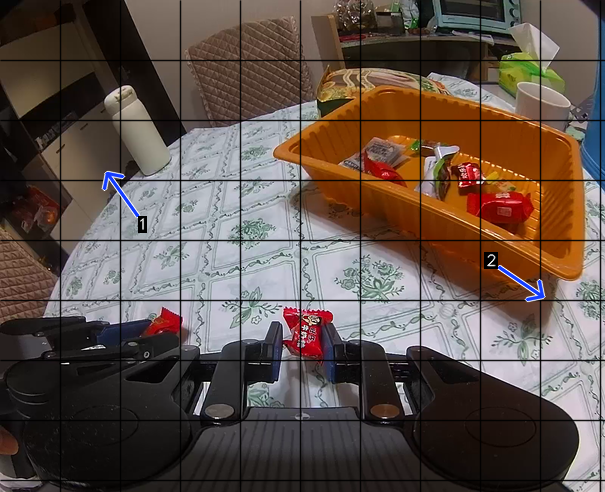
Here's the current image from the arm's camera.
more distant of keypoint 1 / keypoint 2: keypoint 1
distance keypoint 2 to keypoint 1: 2874 mm
